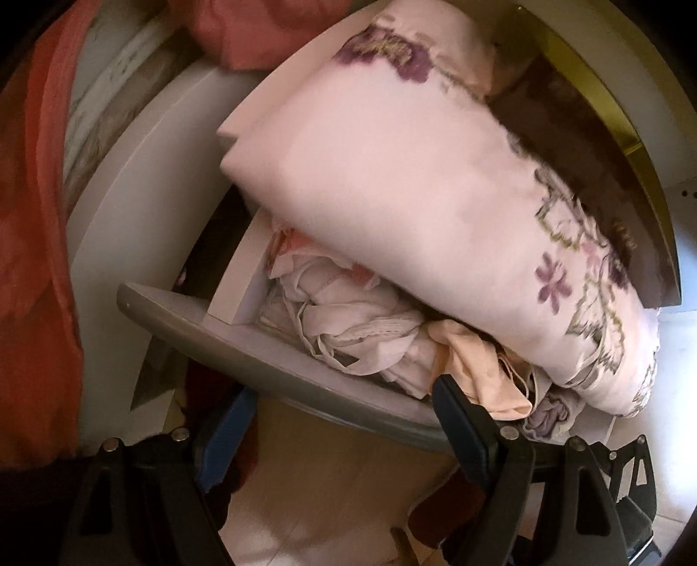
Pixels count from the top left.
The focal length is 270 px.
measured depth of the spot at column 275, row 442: 37.4 centimetres
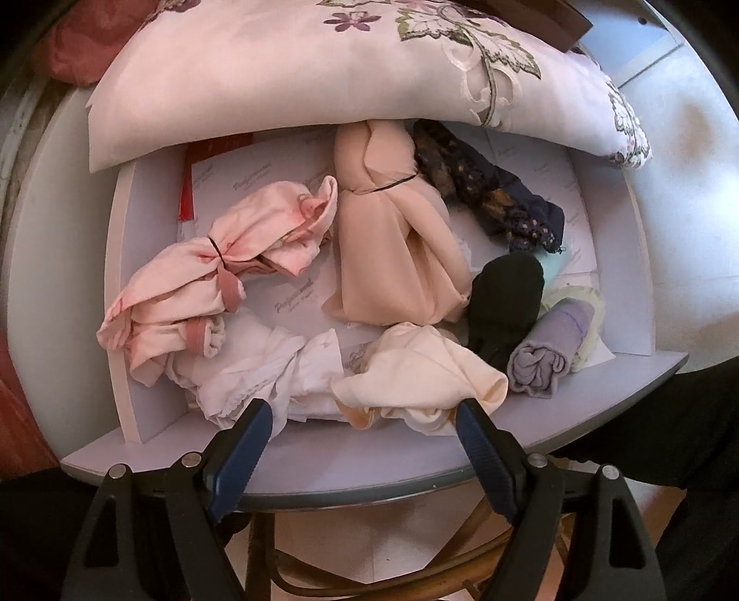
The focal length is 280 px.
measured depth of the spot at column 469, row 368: 11.3 centimetres
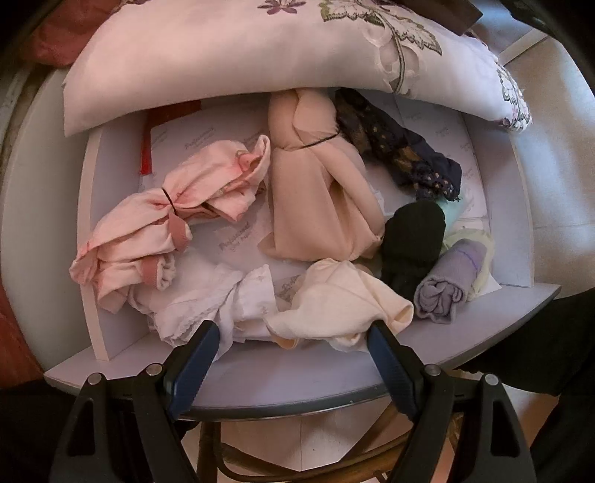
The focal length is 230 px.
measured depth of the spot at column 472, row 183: 17.5 centimetres
